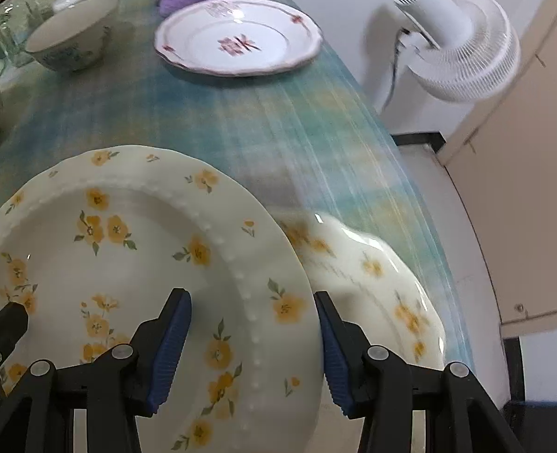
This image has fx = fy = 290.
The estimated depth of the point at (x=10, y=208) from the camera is 11 centimeters.
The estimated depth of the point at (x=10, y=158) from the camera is 20 centimeters.
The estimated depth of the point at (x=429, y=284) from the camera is 20 centimeters.
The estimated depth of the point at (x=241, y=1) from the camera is 28 centimeters.
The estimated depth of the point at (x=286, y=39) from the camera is 28 centimeters.
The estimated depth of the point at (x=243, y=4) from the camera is 28 centimeters.
